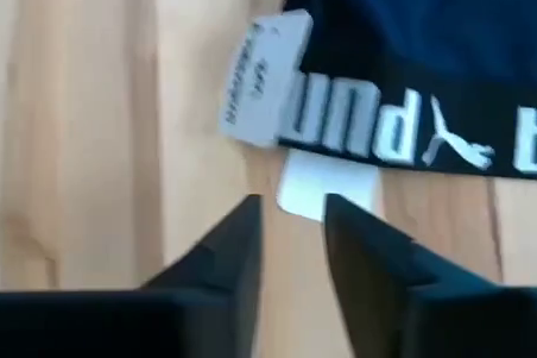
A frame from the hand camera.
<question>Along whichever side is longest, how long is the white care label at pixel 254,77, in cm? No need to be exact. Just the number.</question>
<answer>5</answer>
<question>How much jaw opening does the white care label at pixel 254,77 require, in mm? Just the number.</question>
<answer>25</answer>
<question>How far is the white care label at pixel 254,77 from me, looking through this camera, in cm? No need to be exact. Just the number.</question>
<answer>16</answer>
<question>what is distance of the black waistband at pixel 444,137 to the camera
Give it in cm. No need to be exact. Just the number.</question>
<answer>15</answer>
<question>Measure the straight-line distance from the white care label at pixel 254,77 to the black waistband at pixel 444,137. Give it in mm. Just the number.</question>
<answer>79</answer>
